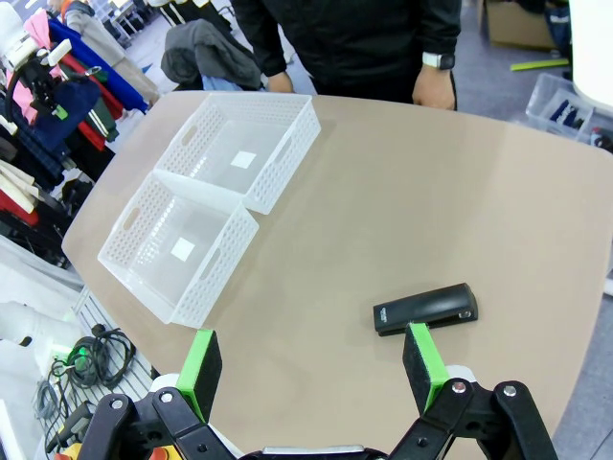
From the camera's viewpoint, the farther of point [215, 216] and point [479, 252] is point [215, 216].
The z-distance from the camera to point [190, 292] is 18.4 inches.
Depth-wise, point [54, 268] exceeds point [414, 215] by 58.2 inches.
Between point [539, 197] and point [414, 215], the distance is 7.0 inches.
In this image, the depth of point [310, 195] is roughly 21.6 inches.
